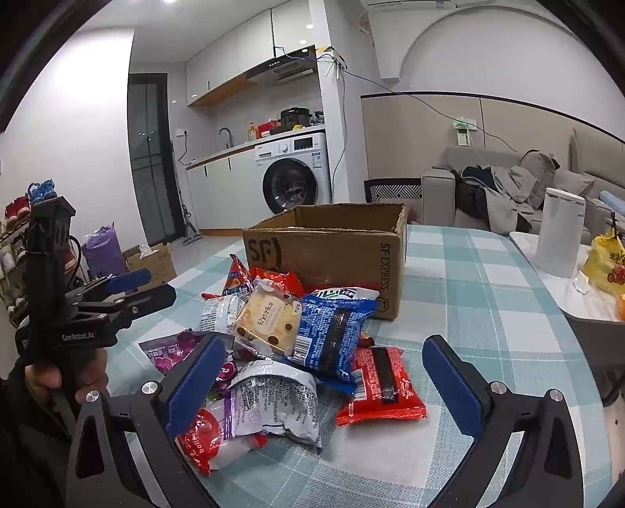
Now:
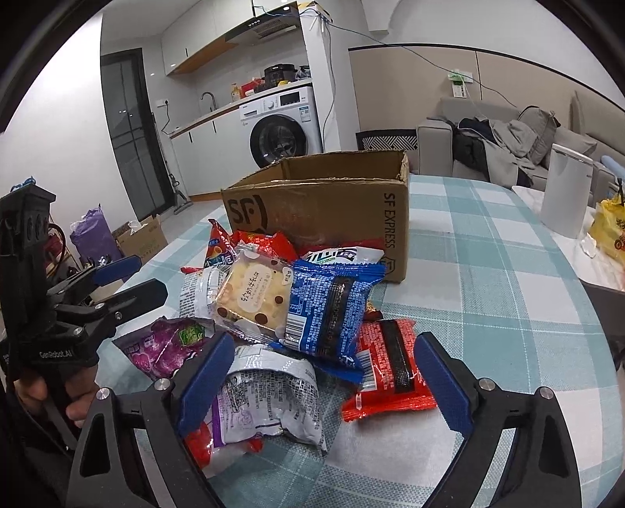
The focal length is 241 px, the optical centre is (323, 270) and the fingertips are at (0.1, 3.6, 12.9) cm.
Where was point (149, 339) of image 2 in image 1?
[173, 346]
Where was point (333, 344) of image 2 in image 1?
[332, 360]
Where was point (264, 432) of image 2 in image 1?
[269, 430]
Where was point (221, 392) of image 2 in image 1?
[235, 395]
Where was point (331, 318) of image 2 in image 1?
[331, 339]
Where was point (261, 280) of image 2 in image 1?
[275, 309]
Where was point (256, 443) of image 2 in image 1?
[261, 439]
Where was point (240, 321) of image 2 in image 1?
[256, 340]
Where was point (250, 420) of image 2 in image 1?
[259, 417]
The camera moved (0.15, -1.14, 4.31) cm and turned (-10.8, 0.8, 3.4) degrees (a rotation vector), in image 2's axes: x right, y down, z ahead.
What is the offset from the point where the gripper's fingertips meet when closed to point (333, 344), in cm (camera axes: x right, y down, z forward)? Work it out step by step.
Same point in image 1: (332, 360)
Lens distortion: small
Without the rotation = (332, 360) rotated by (10.8, -0.8, -3.4) degrees = (332, 311)
Shift in y = 311 - 344 = -33 px
Pixels from centre = 311 - 270 = 41 px
Depth = (focal length * move down - pixels from centre * move ahead) / shift = (241 * (-1.14) - 41 * 4.31) / (-33) = (-274.74 - 176.71) / (-33) = -451.45 / (-33) = 13.7 cm
Right of the camera: about 0.6 cm
Down from the camera: about 4.4 cm
Offset = (right, down, depth) - fingertips = (0.6, 4.4, 13.7) - (0.1, 3.6, 12.9) = (0.5, 0.8, 0.8) cm
If I closed now, would that point be between the fingertips? maybe
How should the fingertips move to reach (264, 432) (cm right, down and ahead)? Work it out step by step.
Same point in image 1: (269, 430)
Lens distortion: noticeable, but triangulation still works here
Without the rotation = (269, 430) rotated by (10.8, -0.8, -3.4) degrees = (278, 374)
Shift in y = 374 - 432 = -58 px
Pixels from centre = 374 - 270 = 104 px
Depth = (focal length * move down - pixels from centre * move ahead) / shift = (241 * (-1.14) - 104 * 4.31) / (-58) = (-274.74 - 448.24) / (-58) = -722.98 / (-58) = 12.5 cm
Right of the camera: about -3.7 cm
Down from the camera: about 10.4 cm
Offset = (right, down, depth) - fingertips = (-3.7, 10.4, 12.5) - (0.1, 3.6, 12.9) = (-3.8, 6.8, -0.4) cm
If I closed now, would that point be between the fingertips? no
